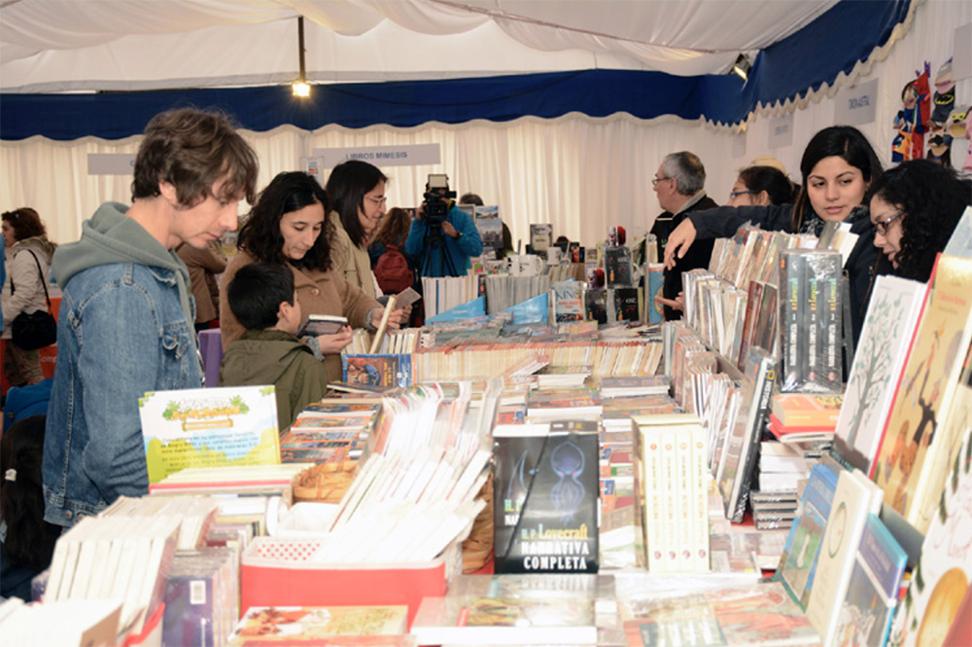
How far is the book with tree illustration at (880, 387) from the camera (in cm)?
149.2
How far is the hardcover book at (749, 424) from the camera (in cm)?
192.5
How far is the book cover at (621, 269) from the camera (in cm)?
539.8
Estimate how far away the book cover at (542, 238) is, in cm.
900.0
